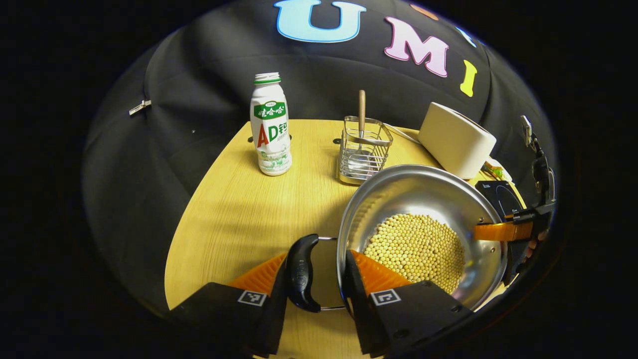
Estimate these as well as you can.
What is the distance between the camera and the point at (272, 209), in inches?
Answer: Close to 8.9 inches.
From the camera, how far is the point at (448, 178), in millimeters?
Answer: It's roughly 197 millimeters from the lens.
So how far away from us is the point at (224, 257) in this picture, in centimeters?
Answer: That's 15.5 centimeters.
